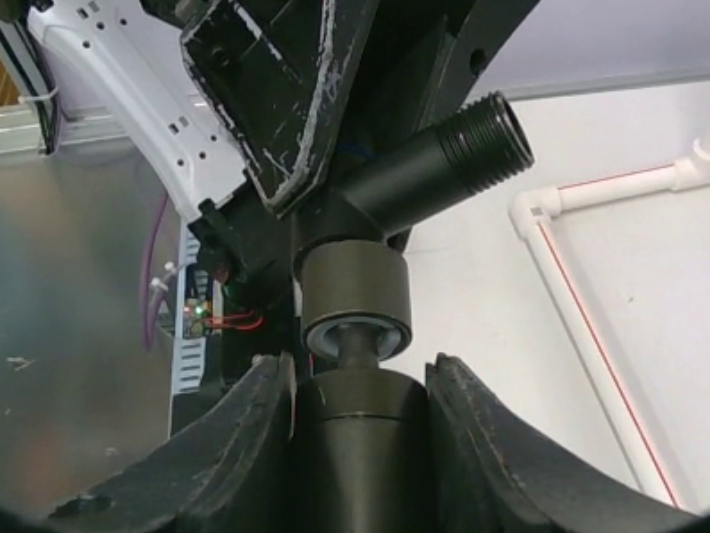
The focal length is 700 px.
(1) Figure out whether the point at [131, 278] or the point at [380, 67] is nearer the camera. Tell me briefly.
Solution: the point at [380, 67]
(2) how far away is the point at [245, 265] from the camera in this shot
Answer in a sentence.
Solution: The point at [245, 265] sits about 22.5 inches away.
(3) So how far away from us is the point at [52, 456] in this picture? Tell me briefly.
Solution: 23.7 inches from the camera.
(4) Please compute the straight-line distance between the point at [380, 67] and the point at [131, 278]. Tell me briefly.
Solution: Roughly 22.4 inches.
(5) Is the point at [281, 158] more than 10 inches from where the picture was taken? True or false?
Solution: false
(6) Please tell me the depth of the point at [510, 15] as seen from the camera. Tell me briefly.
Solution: Depth: 8.8 inches.
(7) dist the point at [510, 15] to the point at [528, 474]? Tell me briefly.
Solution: 7.0 inches or so.
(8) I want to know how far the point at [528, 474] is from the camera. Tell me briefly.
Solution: Somewhere near 3.3 inches.
